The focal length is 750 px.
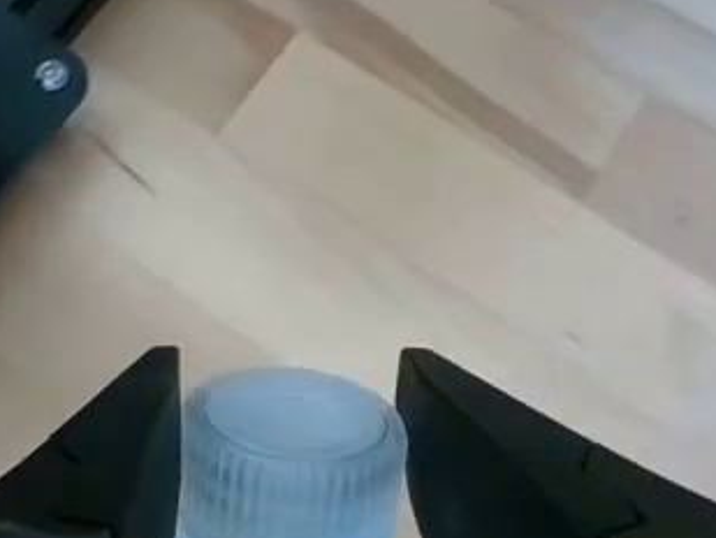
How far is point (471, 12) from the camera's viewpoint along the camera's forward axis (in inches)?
10.47

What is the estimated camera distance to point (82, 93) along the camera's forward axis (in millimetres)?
211

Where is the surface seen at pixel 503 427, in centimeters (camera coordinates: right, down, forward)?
(1.4, 1.6, 8.1)

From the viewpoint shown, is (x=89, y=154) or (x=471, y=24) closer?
(x=89, y=154)

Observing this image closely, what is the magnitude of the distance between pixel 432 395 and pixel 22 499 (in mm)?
48

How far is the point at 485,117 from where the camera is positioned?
256 mm

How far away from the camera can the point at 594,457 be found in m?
0.076

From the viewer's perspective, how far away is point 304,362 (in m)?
0.225

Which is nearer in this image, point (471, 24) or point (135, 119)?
point (135, 119)

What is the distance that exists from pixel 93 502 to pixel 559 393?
19.4 cm

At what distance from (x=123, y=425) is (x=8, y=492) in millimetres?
16

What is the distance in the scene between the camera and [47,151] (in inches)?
8.96

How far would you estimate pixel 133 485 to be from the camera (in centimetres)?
6.7

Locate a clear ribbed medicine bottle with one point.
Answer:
[286, 504]

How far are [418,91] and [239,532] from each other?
186 mm

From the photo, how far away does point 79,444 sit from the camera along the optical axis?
71 millimetres

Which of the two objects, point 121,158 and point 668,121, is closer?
point 121,158

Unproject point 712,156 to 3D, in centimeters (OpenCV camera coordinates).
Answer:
(11.2, -3.7, 26.6)
